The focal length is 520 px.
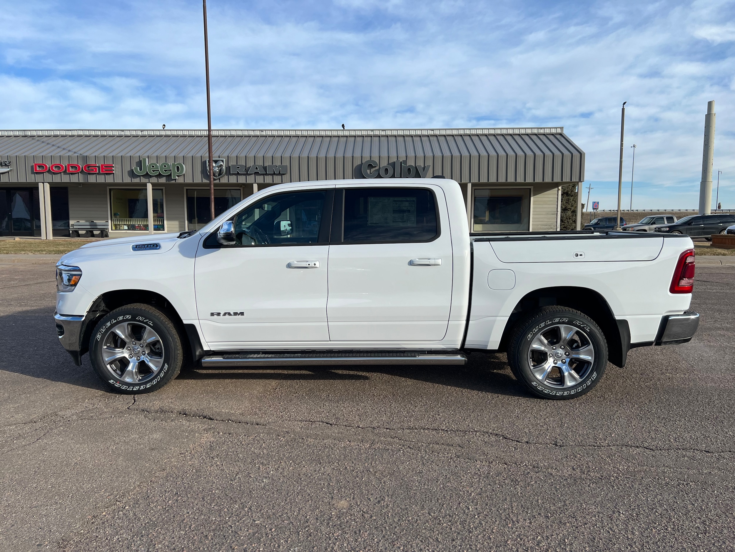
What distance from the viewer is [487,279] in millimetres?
4367

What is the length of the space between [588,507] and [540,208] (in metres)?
24.0

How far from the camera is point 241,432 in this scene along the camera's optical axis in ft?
12.5

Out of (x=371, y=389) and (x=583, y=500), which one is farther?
(x=371, y=389)

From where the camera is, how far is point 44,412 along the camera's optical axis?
4.16 metres

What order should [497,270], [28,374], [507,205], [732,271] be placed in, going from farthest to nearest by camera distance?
[507,205] > [732,271] > [28,374] > [497,270]

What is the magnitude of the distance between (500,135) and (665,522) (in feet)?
81.9

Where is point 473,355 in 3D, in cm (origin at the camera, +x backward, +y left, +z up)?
(-591, -121, -90)

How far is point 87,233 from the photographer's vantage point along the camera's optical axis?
2706 cm

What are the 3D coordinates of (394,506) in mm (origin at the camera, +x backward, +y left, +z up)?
(-2816, -146, -1252)

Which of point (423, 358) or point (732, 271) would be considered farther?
point (732, 271)

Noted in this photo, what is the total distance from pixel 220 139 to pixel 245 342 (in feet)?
78.6

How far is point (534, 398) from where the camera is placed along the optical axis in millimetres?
4480

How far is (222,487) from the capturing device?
302 centimetres

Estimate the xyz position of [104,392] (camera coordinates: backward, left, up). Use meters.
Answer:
(-4.66, 2.36, -1.04)

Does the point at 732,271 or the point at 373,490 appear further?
the point at 732,271

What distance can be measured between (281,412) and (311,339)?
0.67 metres

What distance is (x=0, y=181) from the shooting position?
24.5 m

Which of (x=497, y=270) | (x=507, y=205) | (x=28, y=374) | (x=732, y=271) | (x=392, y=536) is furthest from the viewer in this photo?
(x=507, y=205)

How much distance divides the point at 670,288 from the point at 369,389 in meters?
2.70

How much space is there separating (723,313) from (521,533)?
7495 millimetres

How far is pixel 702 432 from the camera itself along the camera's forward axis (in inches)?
148

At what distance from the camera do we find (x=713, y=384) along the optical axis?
4.82 m
